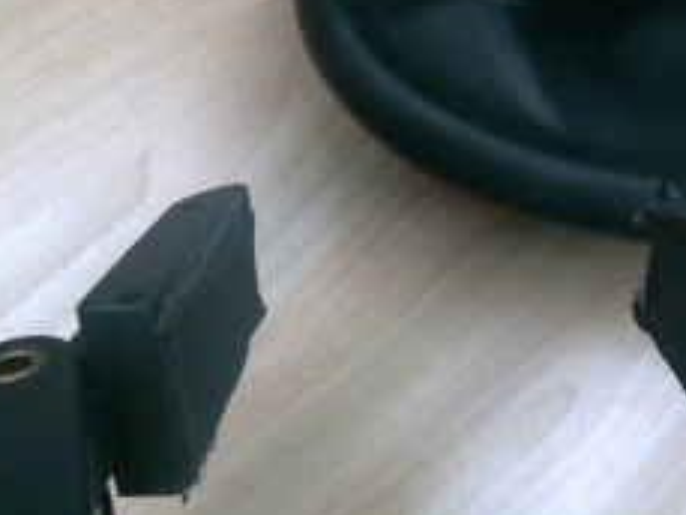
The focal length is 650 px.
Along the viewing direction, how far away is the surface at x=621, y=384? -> It's about 18.0 centimetres away.
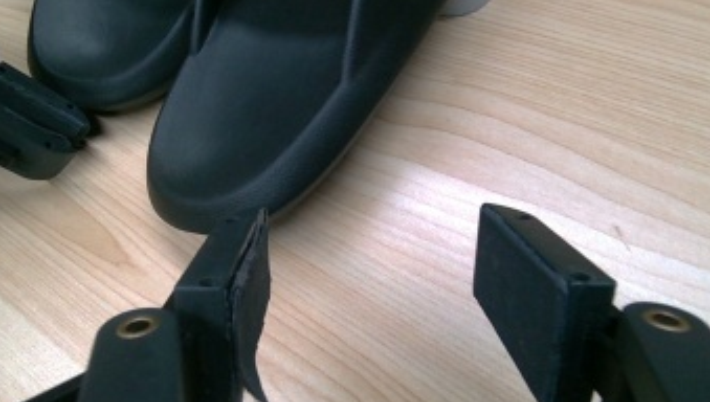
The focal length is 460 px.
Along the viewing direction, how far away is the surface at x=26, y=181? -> It's about 20.2 centimetres away.
